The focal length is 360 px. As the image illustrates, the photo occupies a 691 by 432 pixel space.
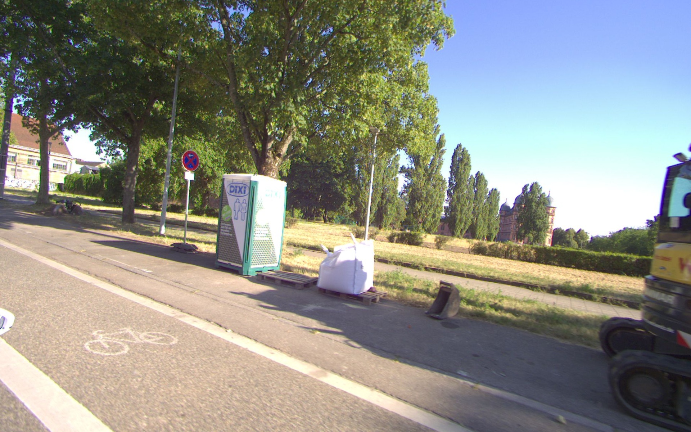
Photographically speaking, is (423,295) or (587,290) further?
(587,290)

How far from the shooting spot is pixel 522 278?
1097cm

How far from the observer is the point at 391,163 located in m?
60.5

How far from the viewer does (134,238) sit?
12778 millimetres

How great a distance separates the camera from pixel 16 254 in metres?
8.01

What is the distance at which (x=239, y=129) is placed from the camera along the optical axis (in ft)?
39.6

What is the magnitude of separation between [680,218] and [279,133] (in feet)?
28.8

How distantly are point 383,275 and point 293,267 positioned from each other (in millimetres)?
2375

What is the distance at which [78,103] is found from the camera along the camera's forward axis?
1545 cm

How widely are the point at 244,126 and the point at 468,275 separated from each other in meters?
8.37

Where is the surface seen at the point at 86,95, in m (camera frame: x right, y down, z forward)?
(-10.22, -4.90, 13.94)

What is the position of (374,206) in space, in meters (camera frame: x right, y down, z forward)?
(4.27, -2.81, 54.91)

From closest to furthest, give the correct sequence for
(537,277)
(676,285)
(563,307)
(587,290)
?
1. (676,285)
2. (563,307)
3. (587,290)
4. (537,277)

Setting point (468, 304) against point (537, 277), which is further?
point (537, 277)

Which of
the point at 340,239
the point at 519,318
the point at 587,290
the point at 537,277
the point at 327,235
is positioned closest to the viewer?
the point at 519,318

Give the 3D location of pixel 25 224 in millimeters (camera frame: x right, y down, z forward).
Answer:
(-12044, -31, 13313)

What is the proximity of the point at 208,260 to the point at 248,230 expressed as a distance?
96.3 inches

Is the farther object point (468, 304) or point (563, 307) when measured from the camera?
point (563, 307)

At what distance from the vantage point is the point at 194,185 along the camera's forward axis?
35.7 metres

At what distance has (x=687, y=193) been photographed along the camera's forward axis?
14.1 feet

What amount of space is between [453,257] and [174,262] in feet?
35.7

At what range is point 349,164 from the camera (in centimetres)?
5607

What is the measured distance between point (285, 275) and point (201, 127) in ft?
42.0
